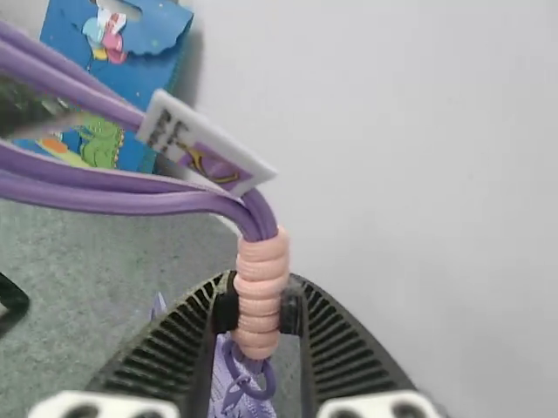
[INFO] measured distance pixel column 537, row 94 to the blue printed card packet near column 109, row 73 (millimetres): 424
[INFO] measured distance pixel column 533, row 33 to pixel column 463, row 27 (millimetres): 50
[INFO] measured distance pixel column 357, row 214 to pixel column 129, row 254 (millimetres): 268
[INFO] measured distance pixel column 485, row 248 to pixel column 138, row 308 (millimetres): 345
[INFO] greater camera distance (pixel column 485, row 248, pixel column 129, row 254): pixel column 129, row 254
[INFO] closest to lens, the blue printed card packet near column 109, row 73 or pixel column 463, row 27: pixel column 463, row 27
[INFO] pixel column 537, row 94 depth (from camera) (millimetres): 306
